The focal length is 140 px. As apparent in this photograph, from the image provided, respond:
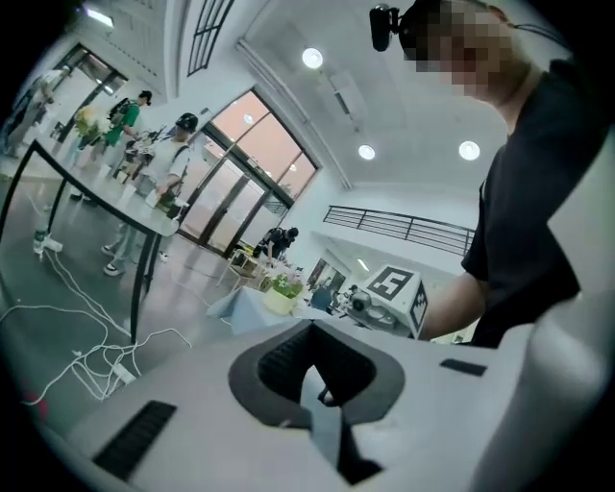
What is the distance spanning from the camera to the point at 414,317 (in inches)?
5.88

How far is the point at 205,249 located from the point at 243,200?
1696 mm

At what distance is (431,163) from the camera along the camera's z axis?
3.079 m

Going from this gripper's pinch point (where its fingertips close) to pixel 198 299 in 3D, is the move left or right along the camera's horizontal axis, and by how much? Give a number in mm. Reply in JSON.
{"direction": "left", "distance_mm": 1303}

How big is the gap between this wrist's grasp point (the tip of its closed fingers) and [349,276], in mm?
7126

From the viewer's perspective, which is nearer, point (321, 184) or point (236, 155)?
point (236, 155)

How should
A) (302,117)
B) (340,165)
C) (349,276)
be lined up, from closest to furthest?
(302,117), (340,165), (349,276)

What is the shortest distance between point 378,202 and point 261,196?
376.7 cm

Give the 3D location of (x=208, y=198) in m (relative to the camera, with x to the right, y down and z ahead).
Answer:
(-2.560, -1.244, 3.161)

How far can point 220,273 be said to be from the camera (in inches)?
102.94

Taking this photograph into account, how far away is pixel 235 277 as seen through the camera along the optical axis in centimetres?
300.2

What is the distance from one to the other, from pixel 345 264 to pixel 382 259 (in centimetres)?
263.7

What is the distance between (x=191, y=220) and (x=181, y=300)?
2.729 metres

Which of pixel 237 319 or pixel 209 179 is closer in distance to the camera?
pixel 237 319

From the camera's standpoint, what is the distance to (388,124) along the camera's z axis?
9.787ft

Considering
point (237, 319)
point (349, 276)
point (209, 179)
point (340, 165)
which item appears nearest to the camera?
point (237, 319)

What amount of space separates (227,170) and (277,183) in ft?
5.053

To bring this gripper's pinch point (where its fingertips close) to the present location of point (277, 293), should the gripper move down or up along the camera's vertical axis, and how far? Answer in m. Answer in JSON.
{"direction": "down", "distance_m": 0.133}

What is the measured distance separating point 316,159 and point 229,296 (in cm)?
539.2

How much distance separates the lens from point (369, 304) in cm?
19.2

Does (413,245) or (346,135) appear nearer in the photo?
(413,245)

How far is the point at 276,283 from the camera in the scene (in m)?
0.561

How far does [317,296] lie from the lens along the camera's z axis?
3017 millimetres

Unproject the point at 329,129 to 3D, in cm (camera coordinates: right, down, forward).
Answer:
(64.4, -384.2, 394.8)

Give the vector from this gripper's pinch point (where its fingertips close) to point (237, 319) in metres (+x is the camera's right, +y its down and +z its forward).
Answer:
(-0.310, 0.253, 0.436)

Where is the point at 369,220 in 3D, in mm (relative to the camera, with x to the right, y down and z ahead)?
(1908, -854, 4391)

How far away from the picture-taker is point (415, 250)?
10.225 feet
